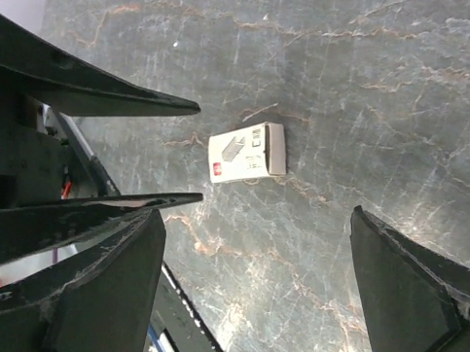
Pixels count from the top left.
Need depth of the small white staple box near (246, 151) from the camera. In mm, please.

250 mm

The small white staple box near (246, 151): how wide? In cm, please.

3.0 cm

